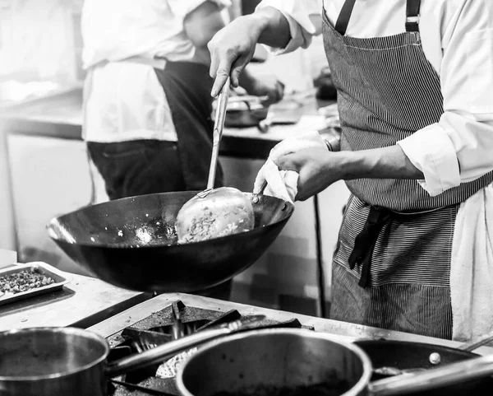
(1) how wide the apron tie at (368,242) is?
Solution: about 4 centimetres
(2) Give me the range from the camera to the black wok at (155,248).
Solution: about 154 centimetres
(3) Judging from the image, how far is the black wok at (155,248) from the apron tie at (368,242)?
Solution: about 72 centimetres
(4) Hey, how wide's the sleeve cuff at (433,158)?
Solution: about 7 centimetres
